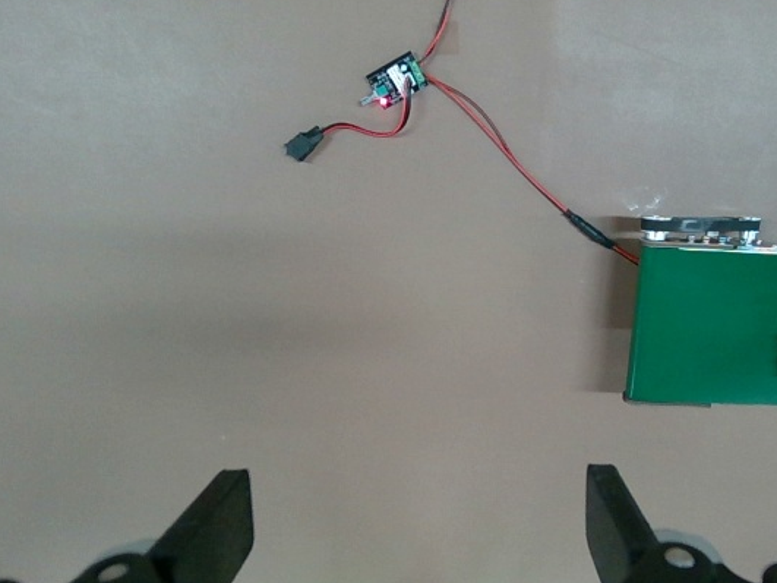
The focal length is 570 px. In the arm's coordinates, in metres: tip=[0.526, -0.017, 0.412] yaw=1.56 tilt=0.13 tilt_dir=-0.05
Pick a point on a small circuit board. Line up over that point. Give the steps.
Small circuit board: pixel (400, 75)
Where the gripper would land: (449, 235)
Error right in the image ≈ -0.043 m
Error up in the image ≈ 0.155 m
Image right, in the arm's axes = (cos(yaw), sin(yaw)) = (cos(1.56), sin(1.56)) = (0.011, 1.000)
Image up, in the arm's axes = (-sin(yaw), cos(yaw)) = (-1.000, 0.011)
Move = error right × image right + error up × image up = -0.043 × (0.011, 1.000) + 0.155 × (-1.000, 0.011) = (-0.155, -0.041) m
Target = tip + move = (0.526, -0.017) + (-0.155, -0.041) = (0.371, -0.058) m
Distance to move = √((-0.155)² + (-0.041)²) = 0.160 m
Lined up already (within 0.02 m)? 0.160 ≥ 0.02, so no
